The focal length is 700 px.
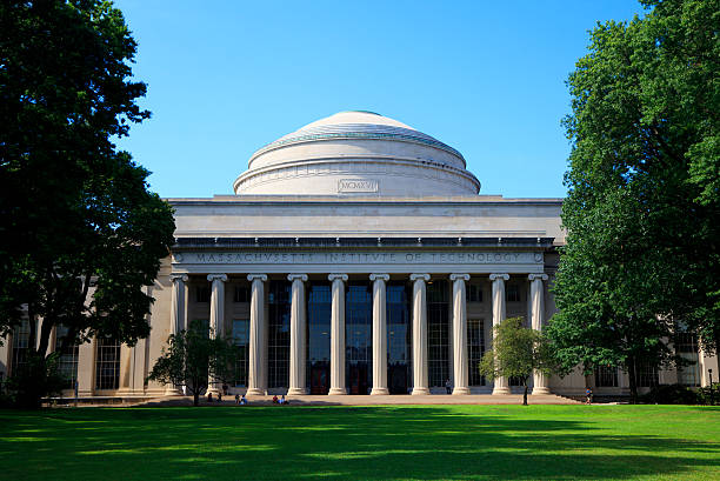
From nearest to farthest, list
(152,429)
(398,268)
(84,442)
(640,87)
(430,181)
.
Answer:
(84,442) < (152,429) < (640,87) < (398,268) < (430,181)

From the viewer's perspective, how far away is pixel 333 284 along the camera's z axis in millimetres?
61062

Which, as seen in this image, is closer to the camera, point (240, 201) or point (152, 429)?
point (152, 429)

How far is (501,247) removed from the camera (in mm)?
61594

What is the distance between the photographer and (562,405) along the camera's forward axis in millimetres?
47625

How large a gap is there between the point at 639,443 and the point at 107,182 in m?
28.1

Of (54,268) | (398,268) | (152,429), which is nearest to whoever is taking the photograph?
(152,429)

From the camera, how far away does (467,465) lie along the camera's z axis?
570 inches

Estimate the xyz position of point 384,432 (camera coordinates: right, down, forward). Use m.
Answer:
(0.80, 6.40, 23.44)

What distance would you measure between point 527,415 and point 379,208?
34.5 meters

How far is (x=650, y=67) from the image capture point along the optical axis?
30.5 meters

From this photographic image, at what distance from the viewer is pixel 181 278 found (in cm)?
6122

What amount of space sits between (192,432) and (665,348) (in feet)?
127

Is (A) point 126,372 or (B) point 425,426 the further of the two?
(A) point 126,372

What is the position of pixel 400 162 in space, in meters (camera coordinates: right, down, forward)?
(4.34, -8.31, 75.19)

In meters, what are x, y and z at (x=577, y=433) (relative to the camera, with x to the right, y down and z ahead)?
(6.94, 6.17, 22.45)

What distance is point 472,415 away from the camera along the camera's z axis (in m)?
34.3

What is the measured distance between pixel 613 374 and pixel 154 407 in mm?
40010

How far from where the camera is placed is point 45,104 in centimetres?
2416

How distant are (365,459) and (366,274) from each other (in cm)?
4719

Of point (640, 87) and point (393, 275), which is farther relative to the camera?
point (393, 275)

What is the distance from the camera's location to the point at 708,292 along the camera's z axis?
3180 cm

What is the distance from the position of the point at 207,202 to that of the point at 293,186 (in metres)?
11.9
